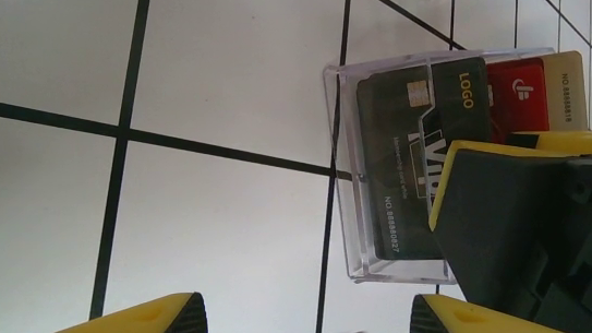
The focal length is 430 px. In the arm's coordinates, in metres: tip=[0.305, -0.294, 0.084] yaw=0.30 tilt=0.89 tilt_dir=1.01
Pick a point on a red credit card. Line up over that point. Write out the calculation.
Red credit card: at (518, 87)
Where the gripper would land: (156, 265)
Gap right in the image ~ 0.150 m
Gap up in the image ~ 0.076 m
Image right, in the arm's axes = (cos(yaw), sin(yaw)) = (cos(0.30), sin(0.30)) = (0.955, 0.296)
Image up, in the arm's axes = (-sin(yaw), cos(yaw)) = (-0.296, 0.955)
Move = gap right * image right + gap up * image up = 0.150 * (0.955, 0.296) + 0.076 * (-0.296, 0.955) = (0.121, 0.117) m
New position = tip + move = (0.305, -0.294) + (0.121, 0.117) = (0.426, -0.177) m
Length of the move = sqrt(0.121**2 + 0.117**2) = 0.168 m
Lined up already (within 0.02 m)? 0.168 >= 0.02, so no
